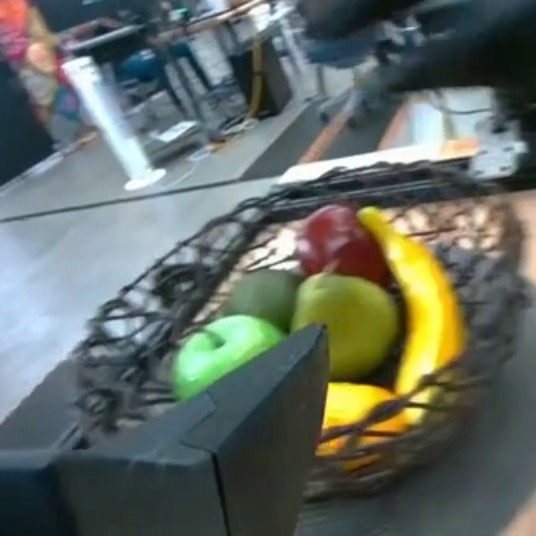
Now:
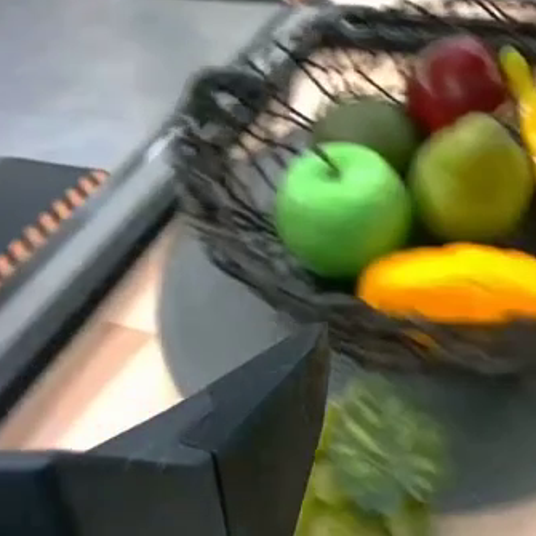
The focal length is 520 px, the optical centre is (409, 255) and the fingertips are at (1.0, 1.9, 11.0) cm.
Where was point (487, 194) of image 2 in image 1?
[343, 335]
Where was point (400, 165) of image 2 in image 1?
[288, 323]
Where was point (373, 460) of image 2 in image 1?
out of view
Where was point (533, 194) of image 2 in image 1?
[401, 323]
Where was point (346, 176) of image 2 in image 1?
[227, 345]
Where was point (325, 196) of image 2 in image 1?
[208, 364]
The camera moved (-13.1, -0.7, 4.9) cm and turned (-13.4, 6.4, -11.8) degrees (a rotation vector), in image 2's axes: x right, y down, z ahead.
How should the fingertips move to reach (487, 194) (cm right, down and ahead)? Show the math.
In image 1: (343, 335)
Lens distortion: small
Corrected for the turn = (343, 335) rotated by (13.4, -6.4, 11.8) degrees = (281, 192)
Disparity in x = 281 - 487 = -206 px
Pixels from centre = 281 - 409 = -128 px
Depth = (focal length · move right - pixels from centre · move ahead) / disparity = (520 · (-13.1) - (-128) · 4.9) / (-206) = (-6812 - (-627.2)) / (-206) = -6184.8 / (-206) = 30.0 cm
Right of the camera = (x - centre x) · depth / focal length = (487 - 409) · 30.0 / 520 = 4.5 cm
Down from the camera = (y - centre y) · depth / focal length = (194 - 255) · 30.0 / 520 = -3.5 cm
From the fingertips = (right, down, depth) - fingertips = (4.5, -3.5, 30.0) - (1.0, 1.9, 11.0) = (3.5, -5.4, 19.0) cm
Between the fingers? no
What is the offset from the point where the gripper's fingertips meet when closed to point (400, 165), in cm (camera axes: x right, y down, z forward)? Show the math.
In image 1: (288, 323)
Lens distortion: small
Corrected for the turn = (288, 323) rotated by (13.4, -6.4, 11.8) degrees = (225, 168)
Disparity in x = 225 - 400 = -175 px
Pixels from centre = 225 - 409 = -184 px
Depth = (focal length · move right - pixels from centre · move ahead) / disparity = (520 · (-13.1) - (-184) · 4.9) / (-175) = (-6812 - (-901.6)) / (-175) = -5910.4 / (-175) = 33.8 cm
Right of the camera = (x - centre x) · depth / focal length = (400 - 409) · 33.8 / 520 = -0.6 cm
Down from the camera = (y - centre y) · depth / focal length = (165 - 255) · 33.8 / 520 = -5.8 cm
From the fingertips = (right, down, depth) - fingertips = (-0.6, -5.8, 33.8) - (1.0, 1.9, 11.0) = (-1.6, -7.7, 22.8) cm
Between the fingers? no
